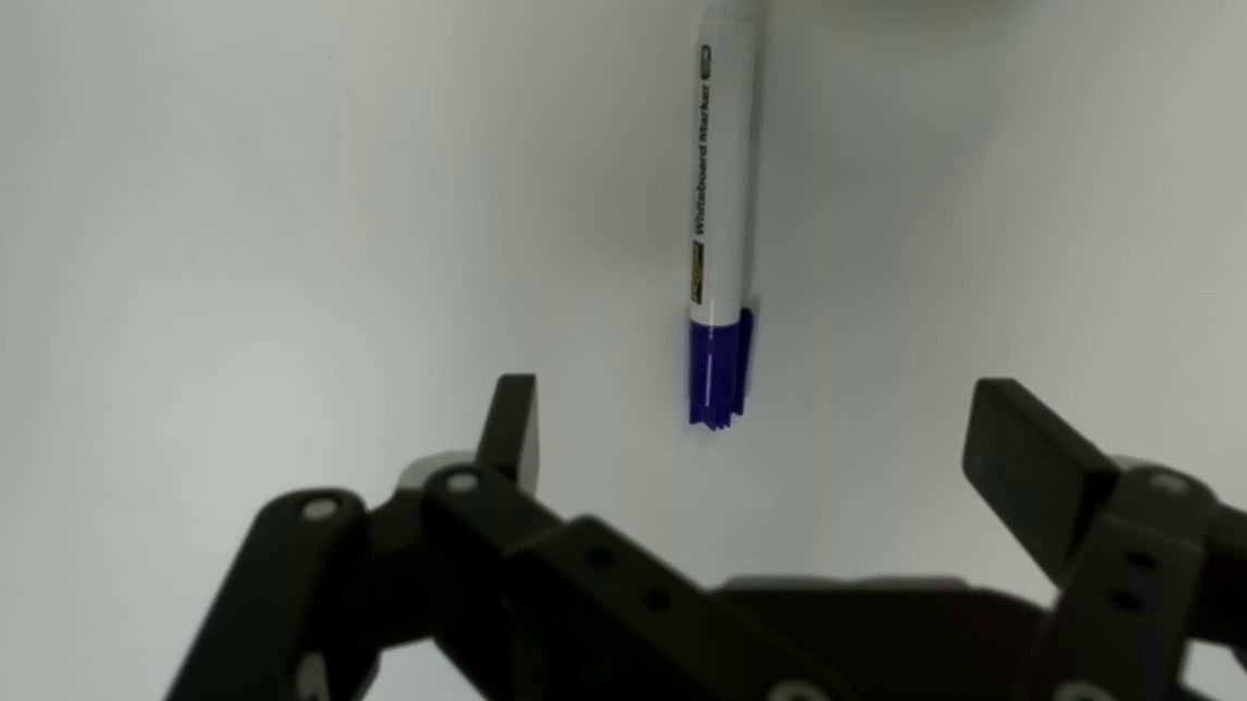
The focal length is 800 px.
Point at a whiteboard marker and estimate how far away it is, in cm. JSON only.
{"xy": [721, 165], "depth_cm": 23.2}
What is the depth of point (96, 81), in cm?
22.8
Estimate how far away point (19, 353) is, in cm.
26.1
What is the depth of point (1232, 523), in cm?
11.5
